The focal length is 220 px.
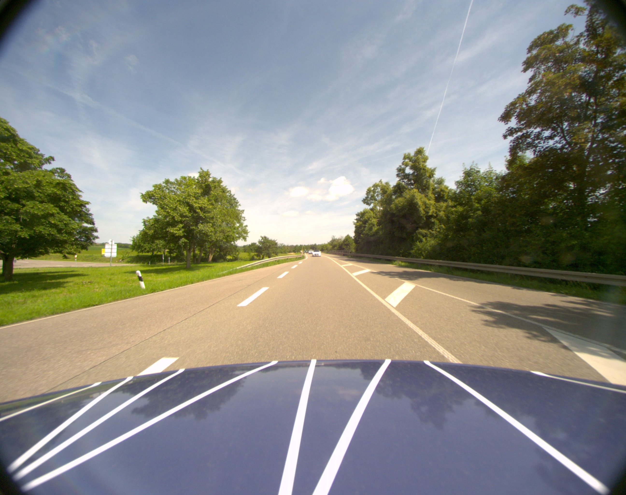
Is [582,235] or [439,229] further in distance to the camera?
[439,229]

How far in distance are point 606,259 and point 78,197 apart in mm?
27531

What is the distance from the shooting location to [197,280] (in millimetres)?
12097

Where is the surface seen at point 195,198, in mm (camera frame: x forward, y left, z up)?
(25701, 13903, 6027)

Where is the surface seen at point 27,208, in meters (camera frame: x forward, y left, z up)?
(11.01, 14.37, 2.07)

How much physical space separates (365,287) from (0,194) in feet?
57.8

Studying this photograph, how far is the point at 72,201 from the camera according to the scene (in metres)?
14.0

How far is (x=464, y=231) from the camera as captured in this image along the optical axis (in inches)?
629

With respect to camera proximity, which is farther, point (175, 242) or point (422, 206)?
point (175, 242)

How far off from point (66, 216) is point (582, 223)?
26.9m

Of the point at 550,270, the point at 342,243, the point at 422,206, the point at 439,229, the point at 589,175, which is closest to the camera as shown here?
the point at 589,175

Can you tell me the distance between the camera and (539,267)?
10280 millimetres

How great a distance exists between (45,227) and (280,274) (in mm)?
12568

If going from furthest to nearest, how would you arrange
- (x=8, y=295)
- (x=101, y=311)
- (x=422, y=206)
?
(x=422, y=206) > (x=8, y=295) > (x=101, y=311)

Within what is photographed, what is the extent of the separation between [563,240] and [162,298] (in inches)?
639

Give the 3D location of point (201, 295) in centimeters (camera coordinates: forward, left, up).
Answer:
(869, 445, -180)

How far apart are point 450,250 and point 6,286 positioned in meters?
33.8

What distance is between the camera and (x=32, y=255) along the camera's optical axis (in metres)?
24.4

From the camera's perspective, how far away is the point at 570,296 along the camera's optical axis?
736cm

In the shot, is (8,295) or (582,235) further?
(8,295)

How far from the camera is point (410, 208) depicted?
21542mm

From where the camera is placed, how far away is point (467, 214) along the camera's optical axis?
1556 centimetres

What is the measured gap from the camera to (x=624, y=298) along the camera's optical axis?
6336 mm
